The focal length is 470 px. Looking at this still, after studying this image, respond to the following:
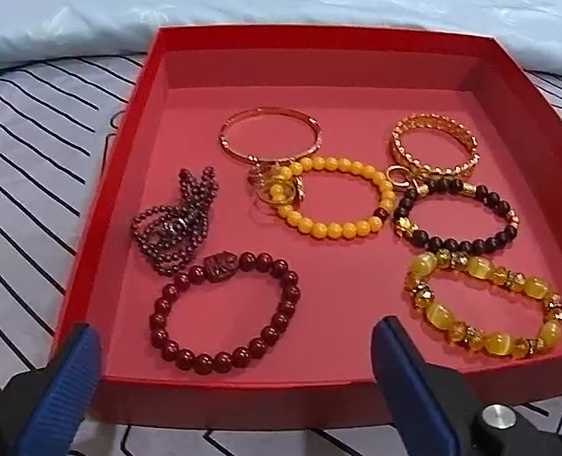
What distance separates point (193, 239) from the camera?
22.0 centimetres

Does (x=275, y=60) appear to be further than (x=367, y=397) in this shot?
Yes

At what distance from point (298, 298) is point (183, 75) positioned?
186 millimetres

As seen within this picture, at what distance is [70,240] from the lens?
0.739ft

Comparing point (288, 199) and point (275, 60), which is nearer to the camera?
point (288, 199)

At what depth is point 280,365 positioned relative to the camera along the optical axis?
7.32 inches

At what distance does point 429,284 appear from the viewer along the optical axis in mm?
213

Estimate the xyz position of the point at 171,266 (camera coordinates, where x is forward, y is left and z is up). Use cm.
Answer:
(21.3, 5.1, -1.8)

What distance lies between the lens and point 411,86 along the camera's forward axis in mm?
323

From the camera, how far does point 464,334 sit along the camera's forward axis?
0.19 metres

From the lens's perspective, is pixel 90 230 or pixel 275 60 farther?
pixel 275 60

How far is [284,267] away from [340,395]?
0.275 ft

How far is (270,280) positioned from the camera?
0.21 metres

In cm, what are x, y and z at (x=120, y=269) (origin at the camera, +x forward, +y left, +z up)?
(20.6, 7.3, -1.9)

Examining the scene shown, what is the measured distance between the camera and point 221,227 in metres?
0.23

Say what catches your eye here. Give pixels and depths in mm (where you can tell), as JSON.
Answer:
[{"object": "orange bead bracelet", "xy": [340, 197]}, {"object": "red tray", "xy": [332, 56], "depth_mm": 305}, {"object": "black bead bracelet", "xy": [455, 216]}, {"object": "dark red bead bracelet", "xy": [227, 313]}, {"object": "bunched purple chain", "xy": [174, 224]}, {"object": "yellow glass bracelet", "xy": [484, 315]}]

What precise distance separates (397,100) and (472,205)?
0.335ft

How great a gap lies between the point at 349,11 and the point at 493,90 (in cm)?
12.7
